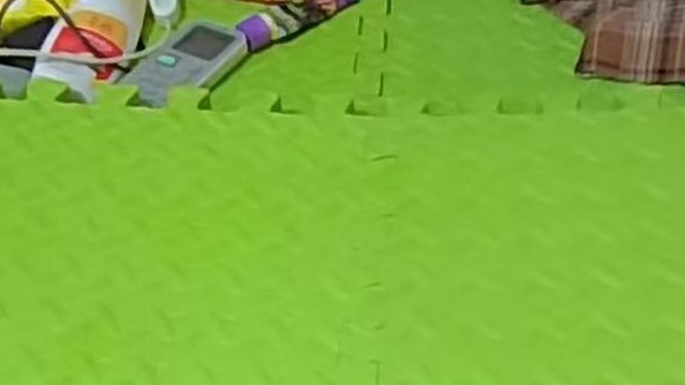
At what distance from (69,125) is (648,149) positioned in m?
0.35

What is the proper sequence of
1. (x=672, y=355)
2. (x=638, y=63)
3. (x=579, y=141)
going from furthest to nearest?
(x=638, y=63)
(x=579, y=141)
(x=672, y=355)

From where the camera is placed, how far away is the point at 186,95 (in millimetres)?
602

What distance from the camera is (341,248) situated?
50.3 centimetres

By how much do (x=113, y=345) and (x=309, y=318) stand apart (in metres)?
0.10

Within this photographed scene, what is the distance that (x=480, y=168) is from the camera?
20.76 inches

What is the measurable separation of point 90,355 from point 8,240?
0.325 feet

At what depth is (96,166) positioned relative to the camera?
55.0 cm

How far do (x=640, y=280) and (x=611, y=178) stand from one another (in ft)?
0.23

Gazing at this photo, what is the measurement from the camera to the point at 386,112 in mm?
581

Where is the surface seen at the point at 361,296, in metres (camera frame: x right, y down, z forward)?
(0.010, 0.054, 0.480)

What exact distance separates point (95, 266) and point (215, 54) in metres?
0.22

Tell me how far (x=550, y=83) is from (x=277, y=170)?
0.647 ft

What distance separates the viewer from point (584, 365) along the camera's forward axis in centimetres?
43.8

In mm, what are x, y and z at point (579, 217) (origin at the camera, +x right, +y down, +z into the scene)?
(128, 13, 498)

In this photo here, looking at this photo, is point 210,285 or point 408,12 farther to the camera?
point 408,12

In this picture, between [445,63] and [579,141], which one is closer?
[579,141]

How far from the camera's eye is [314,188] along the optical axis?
535 mm

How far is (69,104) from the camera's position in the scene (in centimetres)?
59.5

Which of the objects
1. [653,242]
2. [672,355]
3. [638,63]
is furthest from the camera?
[638,63]

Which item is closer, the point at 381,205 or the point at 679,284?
the point at 679,284

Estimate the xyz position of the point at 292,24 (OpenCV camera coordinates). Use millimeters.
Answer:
(-37, -125, 679)

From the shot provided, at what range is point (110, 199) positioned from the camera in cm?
53.3
